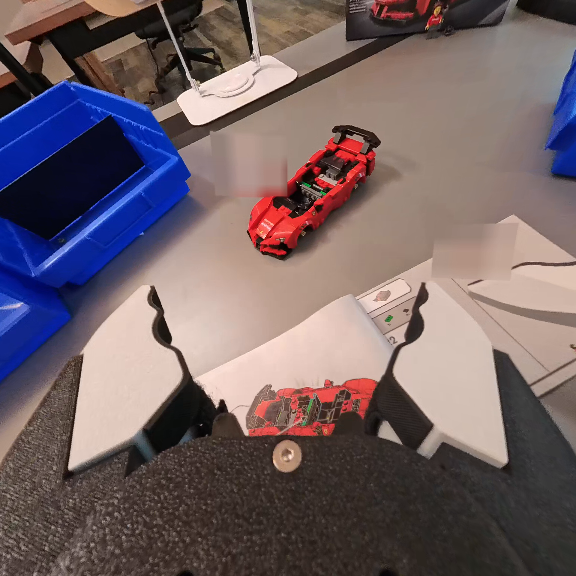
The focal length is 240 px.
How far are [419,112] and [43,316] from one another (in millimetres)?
522

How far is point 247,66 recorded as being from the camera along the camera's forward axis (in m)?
0.512

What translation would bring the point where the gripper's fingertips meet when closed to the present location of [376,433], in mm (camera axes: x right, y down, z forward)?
(60, 106, 18)

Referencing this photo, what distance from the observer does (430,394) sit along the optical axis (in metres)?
0.065

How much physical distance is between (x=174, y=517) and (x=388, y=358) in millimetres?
169

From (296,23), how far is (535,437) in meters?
3.570

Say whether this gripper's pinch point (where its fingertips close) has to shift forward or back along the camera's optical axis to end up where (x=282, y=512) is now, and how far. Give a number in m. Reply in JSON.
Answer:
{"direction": "back", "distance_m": 0.102}

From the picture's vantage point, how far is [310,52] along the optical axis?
1.641 ft

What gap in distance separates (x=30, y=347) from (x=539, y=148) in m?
0.595

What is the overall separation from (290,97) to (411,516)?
54.4cm

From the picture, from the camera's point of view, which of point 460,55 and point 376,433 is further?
point 460,55

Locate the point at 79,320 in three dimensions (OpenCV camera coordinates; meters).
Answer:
(-0.244, 0.038, 0.283)

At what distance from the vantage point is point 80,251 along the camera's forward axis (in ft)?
0.870

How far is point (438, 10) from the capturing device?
403mm

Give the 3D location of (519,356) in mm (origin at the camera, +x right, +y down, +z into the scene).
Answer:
(173, 51, 181)

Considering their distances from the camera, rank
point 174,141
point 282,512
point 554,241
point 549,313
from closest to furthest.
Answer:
point 282,512
point 549,313
point 554,241
point 174,141

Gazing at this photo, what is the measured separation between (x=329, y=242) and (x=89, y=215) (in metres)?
0.368

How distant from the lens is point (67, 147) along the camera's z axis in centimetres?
32.1

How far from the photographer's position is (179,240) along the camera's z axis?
31.4 cm

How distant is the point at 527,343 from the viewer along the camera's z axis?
0.184m

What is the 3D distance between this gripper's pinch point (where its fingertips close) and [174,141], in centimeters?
44.0

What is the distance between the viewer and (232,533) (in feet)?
0.133

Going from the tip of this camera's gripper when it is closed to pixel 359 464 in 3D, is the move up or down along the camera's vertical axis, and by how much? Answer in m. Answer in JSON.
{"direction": "down", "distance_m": 0.044}

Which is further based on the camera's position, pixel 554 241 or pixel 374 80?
pixel 374 80

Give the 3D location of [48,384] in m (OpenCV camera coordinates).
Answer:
(-0.248, 0.100, 0.250)

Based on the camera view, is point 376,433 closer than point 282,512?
No

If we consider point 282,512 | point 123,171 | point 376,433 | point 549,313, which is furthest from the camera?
point 123,171
